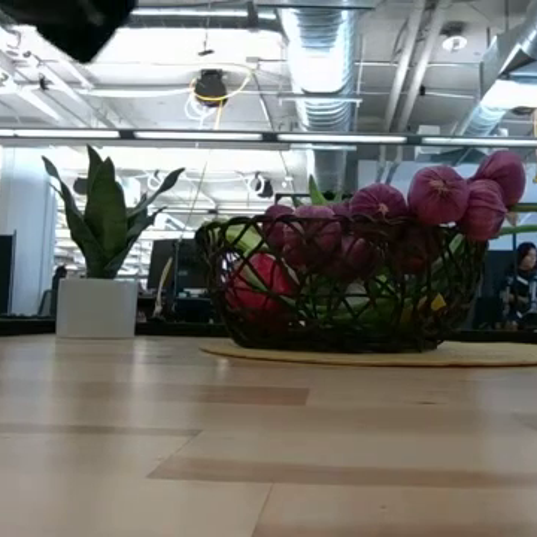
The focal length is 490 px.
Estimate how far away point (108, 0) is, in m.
0.34
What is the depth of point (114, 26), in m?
0.33
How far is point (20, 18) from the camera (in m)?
0.28
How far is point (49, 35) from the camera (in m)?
0.31
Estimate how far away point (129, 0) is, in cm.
33.1
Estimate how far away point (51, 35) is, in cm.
31.1
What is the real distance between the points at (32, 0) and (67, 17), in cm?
1.7
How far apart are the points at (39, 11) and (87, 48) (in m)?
0.10
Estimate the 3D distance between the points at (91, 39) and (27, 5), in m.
0.10
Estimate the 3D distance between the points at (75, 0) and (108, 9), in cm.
12.2
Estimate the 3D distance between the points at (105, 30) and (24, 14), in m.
0.08
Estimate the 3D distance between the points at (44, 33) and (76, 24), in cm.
3.1
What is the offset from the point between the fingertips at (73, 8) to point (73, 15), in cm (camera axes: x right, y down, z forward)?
-0.1, 0.3, 0.1
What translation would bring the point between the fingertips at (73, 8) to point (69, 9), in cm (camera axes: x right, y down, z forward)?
-0.1, 0.2, -0.3
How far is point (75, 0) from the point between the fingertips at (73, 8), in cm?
0.4
